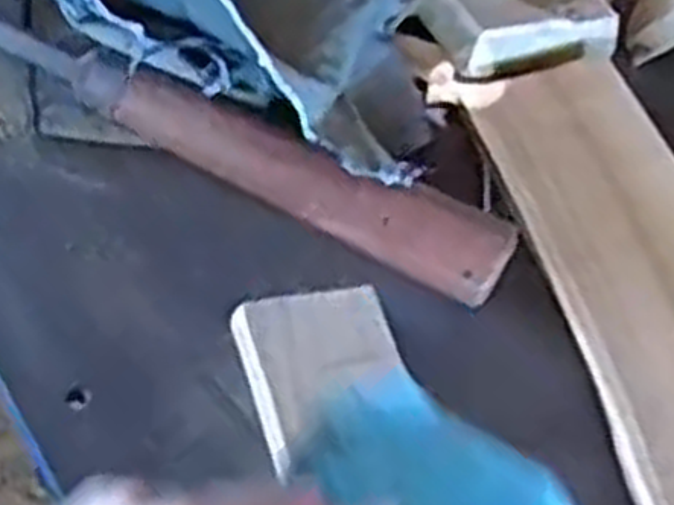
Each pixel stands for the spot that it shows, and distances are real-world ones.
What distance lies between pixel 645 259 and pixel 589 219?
22 millimetres

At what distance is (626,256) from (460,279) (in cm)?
5.9

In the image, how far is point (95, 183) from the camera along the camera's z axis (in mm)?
425

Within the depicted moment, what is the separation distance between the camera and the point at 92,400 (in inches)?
14.97

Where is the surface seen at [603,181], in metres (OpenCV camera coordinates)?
(0.090, -0.026, 0.440)

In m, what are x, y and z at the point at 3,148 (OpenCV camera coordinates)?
(-0.122, -0.038, 0.420)

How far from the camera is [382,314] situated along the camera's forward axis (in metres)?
0.409

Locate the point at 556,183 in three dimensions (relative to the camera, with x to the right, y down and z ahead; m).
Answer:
(0.074, -0.025, 0.438)

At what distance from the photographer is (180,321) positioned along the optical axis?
40.1 centimetres

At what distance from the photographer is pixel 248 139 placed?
422 millimetres

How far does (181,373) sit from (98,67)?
12.2 cm

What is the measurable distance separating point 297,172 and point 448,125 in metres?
0.083

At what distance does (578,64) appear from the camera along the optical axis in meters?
0.468

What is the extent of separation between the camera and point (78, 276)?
40.2cm

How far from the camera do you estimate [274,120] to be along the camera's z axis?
0.425 meters

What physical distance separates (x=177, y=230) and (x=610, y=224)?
14.8 centimetres

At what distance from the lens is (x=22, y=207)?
40.9 cm

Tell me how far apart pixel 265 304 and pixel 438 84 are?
0.127 metres
